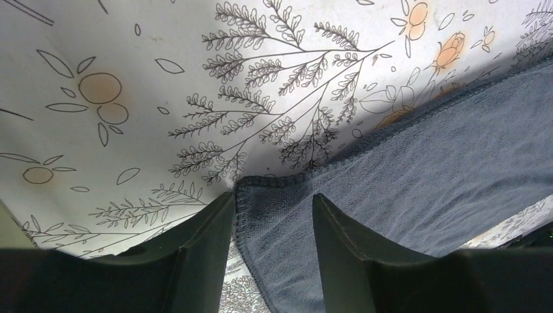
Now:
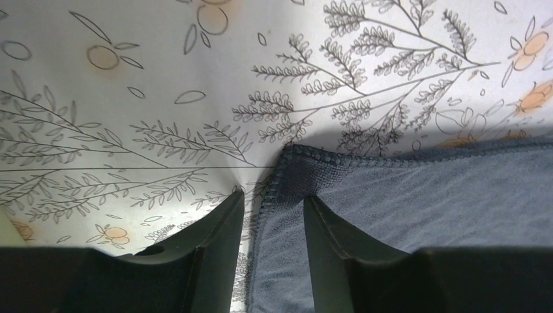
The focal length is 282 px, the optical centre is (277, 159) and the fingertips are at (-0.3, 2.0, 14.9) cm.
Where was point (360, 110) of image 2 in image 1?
[285, 127]
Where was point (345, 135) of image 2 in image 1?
[283, 151]
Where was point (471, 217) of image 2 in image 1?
[450, 169]
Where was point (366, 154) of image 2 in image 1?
[312, 158]
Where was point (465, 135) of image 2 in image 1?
[399, 108]
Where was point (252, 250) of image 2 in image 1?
[249, 271]
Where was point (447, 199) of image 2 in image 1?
[415, 163]
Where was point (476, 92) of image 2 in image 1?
[387, 71]
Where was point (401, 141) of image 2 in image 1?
[339, 135]
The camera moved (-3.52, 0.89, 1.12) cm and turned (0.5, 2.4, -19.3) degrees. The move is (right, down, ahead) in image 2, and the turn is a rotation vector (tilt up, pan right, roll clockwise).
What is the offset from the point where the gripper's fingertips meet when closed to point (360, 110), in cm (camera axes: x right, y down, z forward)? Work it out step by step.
Match in image 1: (285, 127)
Lens distortion: small
Corrected for the turn = (285, 127) rotated by (-0.5, -2.4, 19.3) degrees = (283, 132)
Parallax in x = 283 - 360 = -77 px
Pixels from centre = 283 - 277 = 6 px
Depth = (focal length * move right - pixels from centre * move ahead) / parallax = (282 * (-3.52) - 6 * 1.12) / (-77) = (-992.64 - 6.72) / (-77) = -999.36 / (-77) = 13.0 cm
Right of the camera = (x - centre x) * depth / focal length = (360 - 277) * 13.0 / 282 = 3.8 cm
Down from the camera = (y - centre y) * depth / focal length = (110 - 159) * 13.0 / 282 = -2.3 cm
Offset = (right, down, depth) - fingertips = (3.8, -2.3, 13.0) - (-0.3, 2.0, 14.9) = (4.1, -4.3, -1.9) cm
Between the fingers? no
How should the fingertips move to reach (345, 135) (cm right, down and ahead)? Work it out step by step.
Match in image 1: (283, 151)
Lens distortion: small
Corrected for the turn = (283, 151) rotated by (-0.5, -2.4, 19.3) degrees = (273, 154)
Parallax in x = 273 - 345 = -72 px
Pixels from centre = 273 - 277 = -4 px
Depth = (focal length * move right - pixels from centre * move ahead) / parallax = (282 * (-3.52) - (-4) * 1.12) / (-72) = (-992.64 - (-4.48)) / (-72) = -988.16 / (-72) = 13.7 cm
Right of the camera = (x - centre x) * depth / focal length = (345 - 277) * 13.7 / 282 = 3.3 cm
Down from the camera = (y - centre y) * depth / focal length = (135 - 159) * 13.7 / 282 = -1.2 cm
Offset = (right, down, depth) - fingertips = (3.3, -1.2, 13.7) - (-0.3, 2.0, 14.9) = (3.6, -3.2, -1.2) cm
Between the fingers? no
